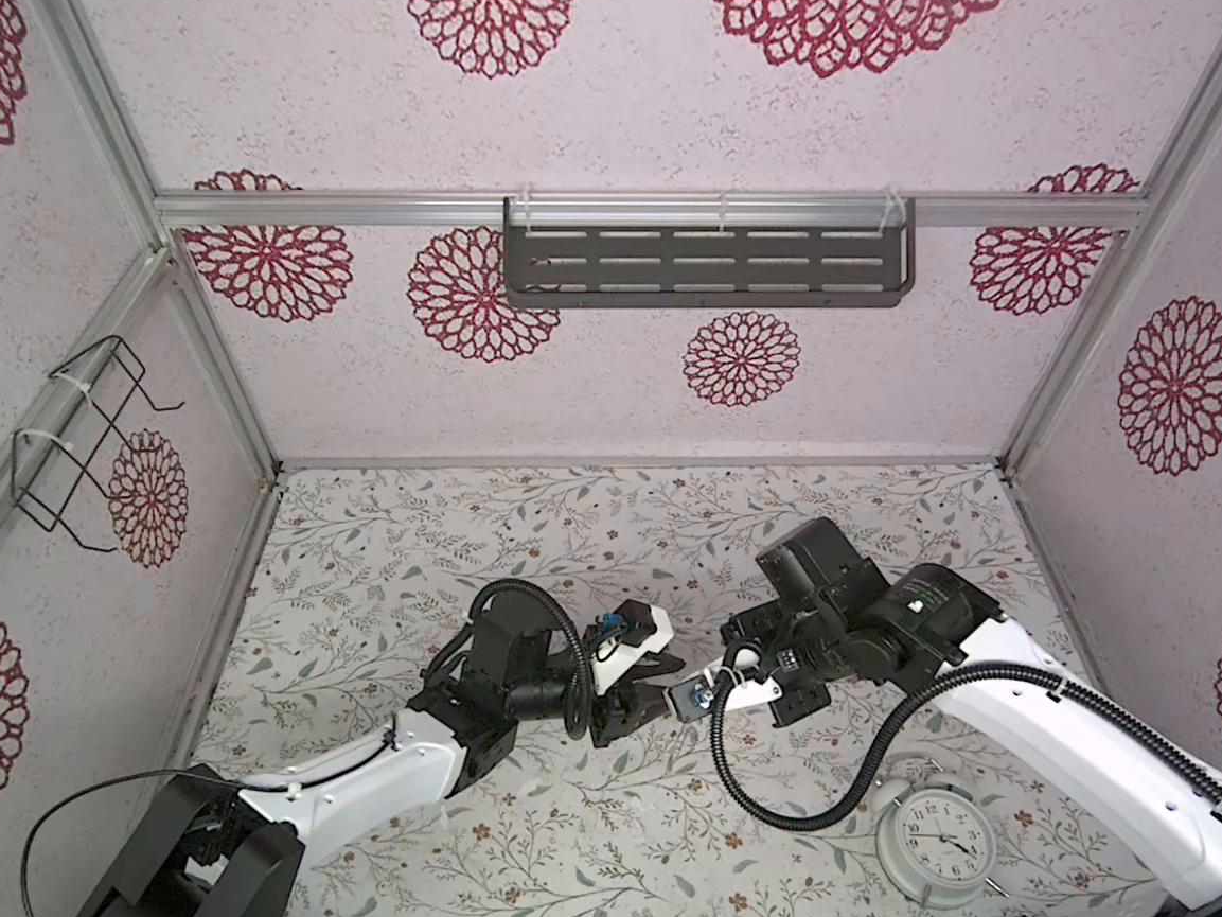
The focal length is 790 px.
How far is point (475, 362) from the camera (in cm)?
114.0
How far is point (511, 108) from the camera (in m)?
0.87
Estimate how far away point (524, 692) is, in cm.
69.8
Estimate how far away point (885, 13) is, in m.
0.81
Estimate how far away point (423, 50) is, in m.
0.83
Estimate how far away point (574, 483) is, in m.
1.21
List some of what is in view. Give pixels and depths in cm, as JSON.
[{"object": "white round alarm clock", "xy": [936, 846], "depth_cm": 82.6}]
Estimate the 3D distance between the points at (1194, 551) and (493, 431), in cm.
94.0
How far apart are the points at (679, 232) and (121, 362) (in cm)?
64.7
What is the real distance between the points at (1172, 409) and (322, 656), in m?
1.10
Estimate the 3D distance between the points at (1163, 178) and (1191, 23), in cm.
15.9
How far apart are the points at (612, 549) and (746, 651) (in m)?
0.50
